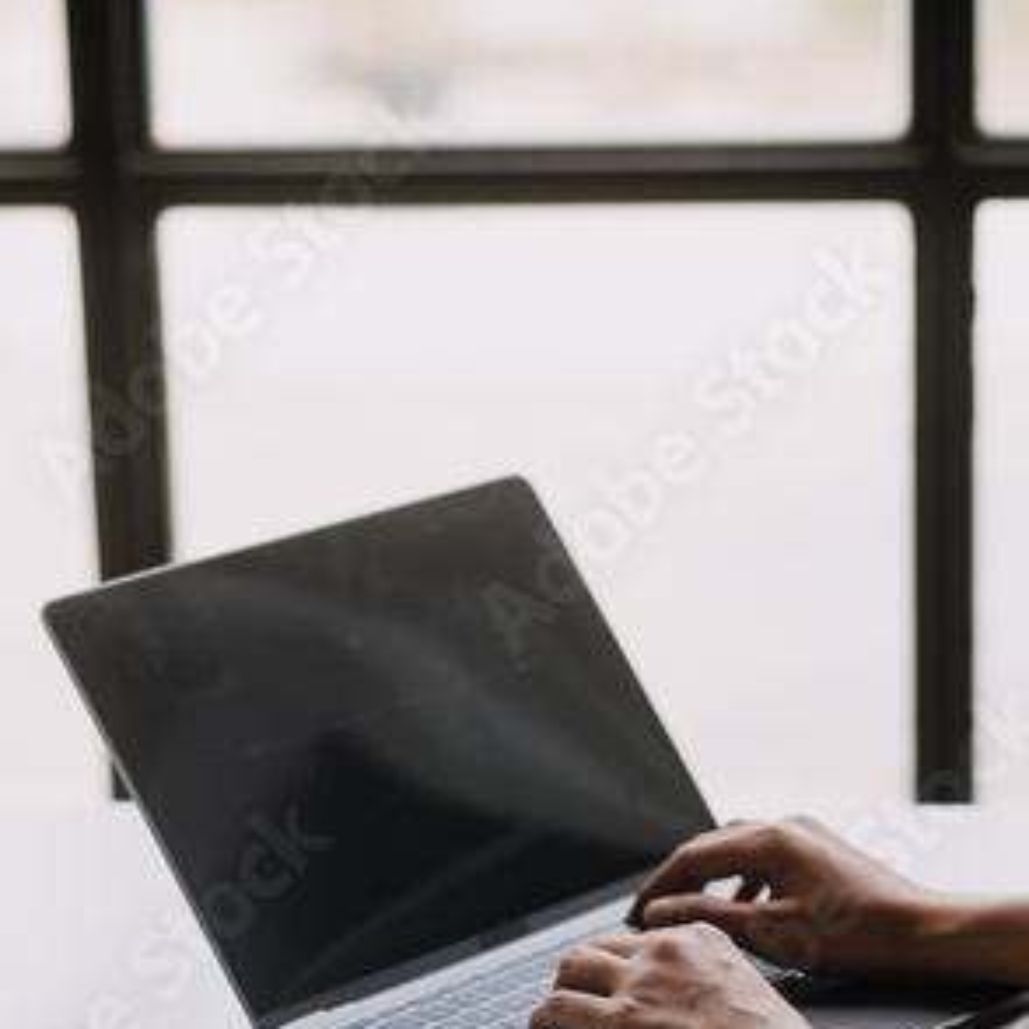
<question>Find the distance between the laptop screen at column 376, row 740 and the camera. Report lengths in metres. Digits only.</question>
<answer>1.668</answer>
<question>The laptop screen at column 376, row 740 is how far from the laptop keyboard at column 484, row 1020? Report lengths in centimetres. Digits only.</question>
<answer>17.0</answer>
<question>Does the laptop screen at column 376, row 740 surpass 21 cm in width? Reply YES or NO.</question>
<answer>YES</answer>
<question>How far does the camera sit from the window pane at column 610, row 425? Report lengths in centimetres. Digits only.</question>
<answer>260.1</answer>
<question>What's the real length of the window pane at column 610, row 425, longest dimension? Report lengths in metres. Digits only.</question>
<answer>0.561</answer>
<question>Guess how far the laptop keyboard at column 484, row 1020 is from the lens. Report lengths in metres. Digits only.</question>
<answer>1.554</answer>
